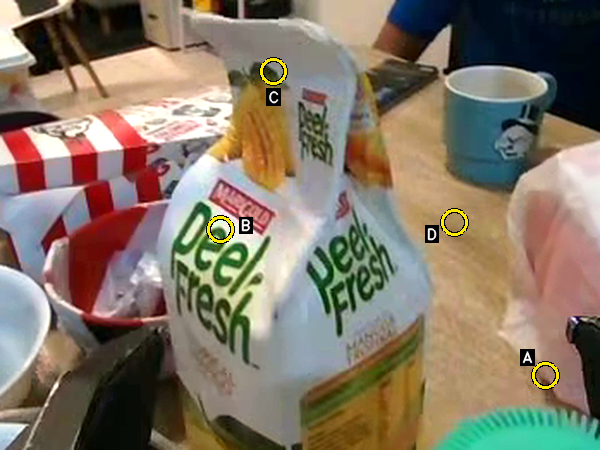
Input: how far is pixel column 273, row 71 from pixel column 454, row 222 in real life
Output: Approximately 34.2 centimetres.
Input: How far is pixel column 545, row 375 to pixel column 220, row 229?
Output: Best guess: 22.7 centimetres.
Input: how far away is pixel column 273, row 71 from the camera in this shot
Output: About 18.8 centimetres.
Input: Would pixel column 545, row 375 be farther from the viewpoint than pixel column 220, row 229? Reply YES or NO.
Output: YES
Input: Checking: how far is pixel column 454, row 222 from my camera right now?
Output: Estimated at 50.6 centimetres.
